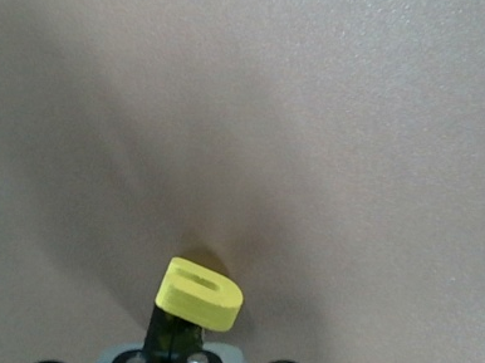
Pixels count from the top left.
- I need the width of the small yellow blocky letter.
A) 2.3 cm B) 3.9 cm
- A
- What's the distance from my viewpoint to the small yellow blocky letter?
A) 3.3 cm B) 6.6 cm C) 13.2 cm D) 26.3 cm
- C
